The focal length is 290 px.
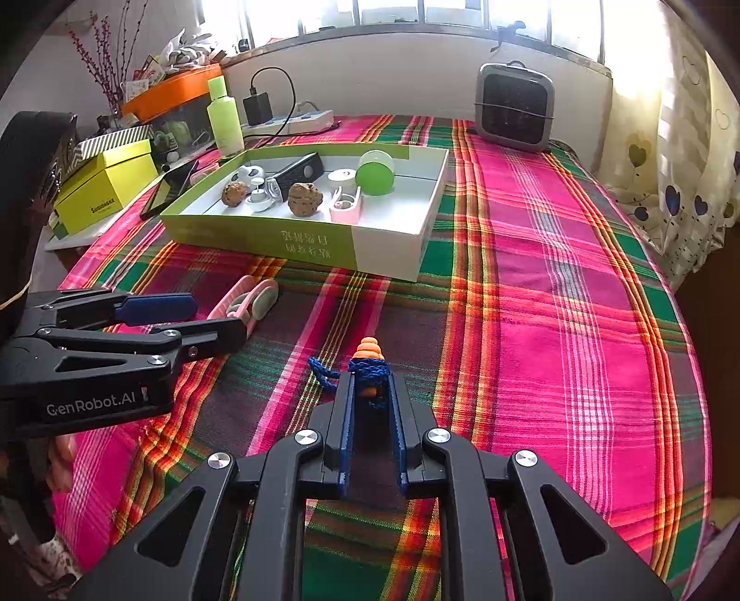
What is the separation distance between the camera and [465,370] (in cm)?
13.1

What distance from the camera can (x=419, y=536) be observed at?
0.085 meters

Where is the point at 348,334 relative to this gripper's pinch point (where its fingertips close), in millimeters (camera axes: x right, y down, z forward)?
(-11, -24, 22)

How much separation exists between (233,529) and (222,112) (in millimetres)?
518

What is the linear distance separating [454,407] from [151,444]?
164 mm

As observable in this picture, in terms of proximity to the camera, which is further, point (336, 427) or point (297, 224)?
point (297, 224)

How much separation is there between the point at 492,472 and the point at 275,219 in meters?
0.171

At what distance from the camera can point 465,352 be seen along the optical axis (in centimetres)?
13.7

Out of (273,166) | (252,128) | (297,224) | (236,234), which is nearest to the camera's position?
(297,224)

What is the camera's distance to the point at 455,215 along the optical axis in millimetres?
214

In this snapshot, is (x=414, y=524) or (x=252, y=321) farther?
(x=252, y=321)

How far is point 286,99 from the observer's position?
0.544m

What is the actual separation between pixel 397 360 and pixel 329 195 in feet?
0.589

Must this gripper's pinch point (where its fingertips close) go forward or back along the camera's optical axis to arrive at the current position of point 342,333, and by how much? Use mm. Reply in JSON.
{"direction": "forward", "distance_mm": 23}

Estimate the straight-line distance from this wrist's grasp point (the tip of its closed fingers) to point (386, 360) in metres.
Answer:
0.018

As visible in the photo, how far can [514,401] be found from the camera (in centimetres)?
11.8

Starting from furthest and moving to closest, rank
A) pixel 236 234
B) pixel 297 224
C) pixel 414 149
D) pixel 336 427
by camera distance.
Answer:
pixel 414 149 → pixel 236 234 → pixel 297 224 → pixel 336 427

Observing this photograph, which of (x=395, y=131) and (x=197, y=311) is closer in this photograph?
(x=197, y=311)

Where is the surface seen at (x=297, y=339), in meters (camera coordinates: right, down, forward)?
(-0.038, 0.016, 0.152)

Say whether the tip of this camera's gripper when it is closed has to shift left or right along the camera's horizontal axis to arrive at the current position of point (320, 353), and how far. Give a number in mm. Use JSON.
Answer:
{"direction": "left", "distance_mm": 26}

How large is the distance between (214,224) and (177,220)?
0.053 metres

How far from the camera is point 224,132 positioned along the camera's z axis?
36.3 centimetres

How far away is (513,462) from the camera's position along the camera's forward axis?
6.2 centimetres

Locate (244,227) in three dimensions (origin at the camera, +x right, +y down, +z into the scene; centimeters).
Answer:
(-8.7, -5.8, 18.2)

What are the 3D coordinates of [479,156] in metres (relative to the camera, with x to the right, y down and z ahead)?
(0.144, -0.198, 0.308)

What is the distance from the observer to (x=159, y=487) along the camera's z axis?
9.6 cm

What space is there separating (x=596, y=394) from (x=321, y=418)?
139 millimetres
